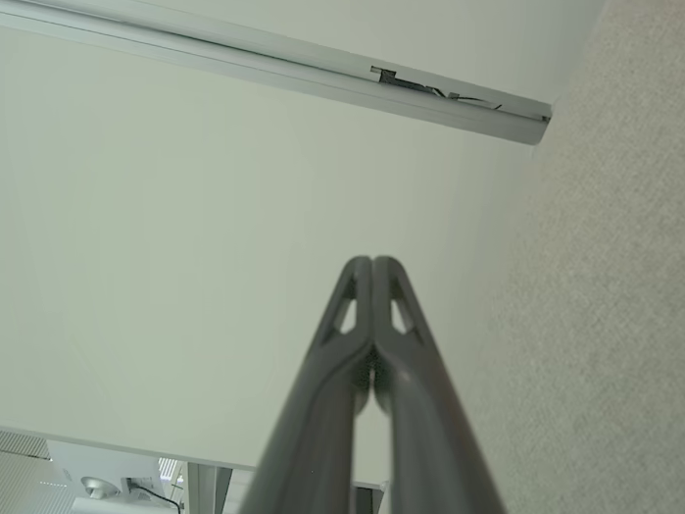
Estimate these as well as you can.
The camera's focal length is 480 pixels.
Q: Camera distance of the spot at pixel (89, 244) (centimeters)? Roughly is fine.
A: 87 centimeters
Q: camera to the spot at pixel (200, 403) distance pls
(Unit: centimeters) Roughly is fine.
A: 111 centimeters
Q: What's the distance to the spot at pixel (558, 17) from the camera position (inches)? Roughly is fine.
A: 23 inches
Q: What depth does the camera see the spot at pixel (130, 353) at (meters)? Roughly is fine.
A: 1.03 meters
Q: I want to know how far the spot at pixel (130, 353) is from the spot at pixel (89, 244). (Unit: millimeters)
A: 274 millimeters
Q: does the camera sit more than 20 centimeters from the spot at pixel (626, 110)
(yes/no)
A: yes
